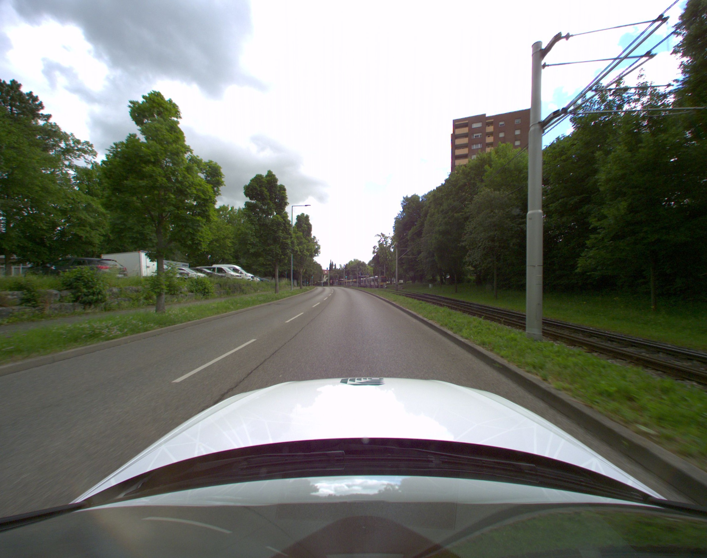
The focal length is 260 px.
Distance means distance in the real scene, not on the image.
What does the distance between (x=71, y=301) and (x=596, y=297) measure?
28.9 m

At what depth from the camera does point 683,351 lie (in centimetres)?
613

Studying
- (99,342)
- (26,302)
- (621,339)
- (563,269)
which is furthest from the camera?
(563,269)

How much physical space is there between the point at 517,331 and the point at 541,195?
3.51m

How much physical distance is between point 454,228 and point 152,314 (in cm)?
3150

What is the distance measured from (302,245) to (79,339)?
29.6 meters

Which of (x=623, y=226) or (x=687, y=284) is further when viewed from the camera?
(x=623, y=226)

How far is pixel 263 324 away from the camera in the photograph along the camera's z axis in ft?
30.6

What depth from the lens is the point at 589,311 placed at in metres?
13.1

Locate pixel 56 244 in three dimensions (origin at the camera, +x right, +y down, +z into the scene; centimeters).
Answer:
(-2718, -294, 2385)

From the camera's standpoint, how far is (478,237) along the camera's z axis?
23.3 meters

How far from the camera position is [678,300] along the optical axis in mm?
13796

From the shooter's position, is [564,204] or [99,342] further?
[564,204]

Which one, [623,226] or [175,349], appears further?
[623,226]

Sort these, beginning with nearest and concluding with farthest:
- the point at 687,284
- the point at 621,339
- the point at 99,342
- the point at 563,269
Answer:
1. the point at 99,342
2. the point at 621,339
3. the point at 687,284
4. the point at 563,269

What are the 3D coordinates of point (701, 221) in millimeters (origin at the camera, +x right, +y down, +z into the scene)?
(15572, -2506, 12006)

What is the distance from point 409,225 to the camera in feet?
198

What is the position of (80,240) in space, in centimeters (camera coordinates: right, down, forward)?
(-2897, -383, 2762)

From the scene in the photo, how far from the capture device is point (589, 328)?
9058mm

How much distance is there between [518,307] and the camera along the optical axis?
51.9 feet

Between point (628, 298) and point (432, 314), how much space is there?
50.3 feet

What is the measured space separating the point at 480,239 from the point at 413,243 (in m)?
30.9

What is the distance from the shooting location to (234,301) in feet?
49.5
